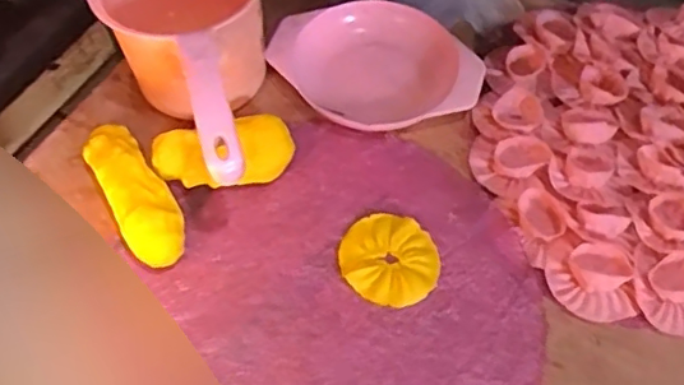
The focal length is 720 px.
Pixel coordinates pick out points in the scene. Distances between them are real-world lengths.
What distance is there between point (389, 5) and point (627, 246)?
304 mm

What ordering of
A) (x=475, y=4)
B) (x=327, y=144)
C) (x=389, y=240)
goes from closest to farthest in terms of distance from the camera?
(x=389, y=240)
(x=327, y=144)
(x=475, y=4)

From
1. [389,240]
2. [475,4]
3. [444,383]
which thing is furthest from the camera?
[475,4]

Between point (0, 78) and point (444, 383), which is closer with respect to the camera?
point (444, 383)

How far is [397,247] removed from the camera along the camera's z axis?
1.858ft

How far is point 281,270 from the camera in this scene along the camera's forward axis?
558 mm

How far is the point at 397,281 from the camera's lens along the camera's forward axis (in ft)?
1.812

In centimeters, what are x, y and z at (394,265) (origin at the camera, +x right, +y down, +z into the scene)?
(4.1, 5.7, 55.9)

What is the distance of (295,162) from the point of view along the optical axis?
0.612 meters

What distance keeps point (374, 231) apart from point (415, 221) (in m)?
0.034

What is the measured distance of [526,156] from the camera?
599 mm

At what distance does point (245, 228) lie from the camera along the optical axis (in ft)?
1.902

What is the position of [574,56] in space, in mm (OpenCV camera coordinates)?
(214, -125, 657)

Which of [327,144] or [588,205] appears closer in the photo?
[588,205]

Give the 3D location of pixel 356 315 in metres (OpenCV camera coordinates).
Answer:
(0.011, 0.093, 0.541)

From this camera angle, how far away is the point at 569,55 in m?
0.661

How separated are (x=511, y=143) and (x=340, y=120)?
150 mm

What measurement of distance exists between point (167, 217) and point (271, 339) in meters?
0.120

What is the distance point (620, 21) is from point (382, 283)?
35.4 cm

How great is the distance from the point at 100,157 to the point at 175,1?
0.561 feet

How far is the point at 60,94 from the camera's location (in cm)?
90.8

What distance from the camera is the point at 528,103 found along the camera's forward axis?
0.633m

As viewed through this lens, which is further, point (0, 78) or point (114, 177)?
point (0, 78)
